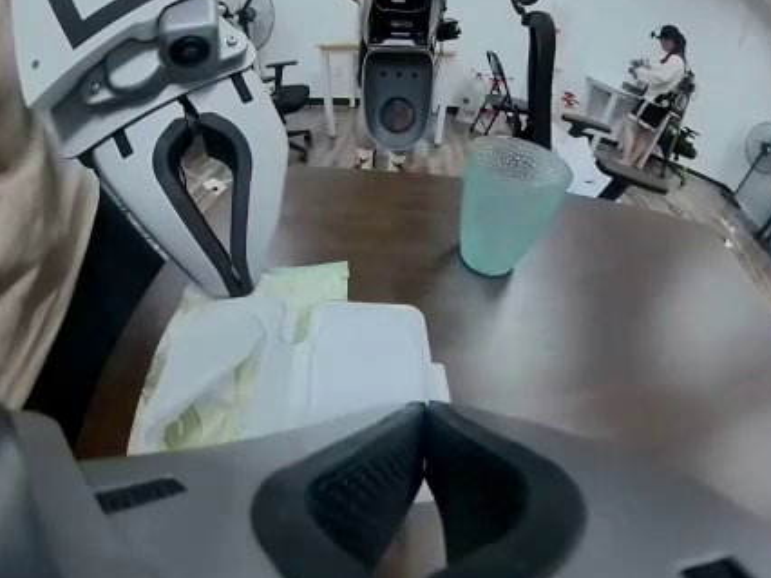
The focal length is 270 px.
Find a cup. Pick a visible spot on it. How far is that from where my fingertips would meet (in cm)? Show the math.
Where the fingertips would meet: pixel (410, 396), depth ≈ 10.7 cm
Cup: pixel (514, 182), depth ≈ 16.3 cm
Ahead = object depth - fingertip depth = 16.3 - 10.7 = 5.6 cm
Right of the fingertips ≈ 6.2 cm
Down from the fingertips ≈ -10.7 cm
Straight-line distance = √(ahead² + right² + down²) = √(5.6² + 6.2² + (-10.7)²) = 13.6 cm
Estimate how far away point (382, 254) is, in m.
0.243
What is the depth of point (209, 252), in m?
0.114
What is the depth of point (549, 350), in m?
0.191
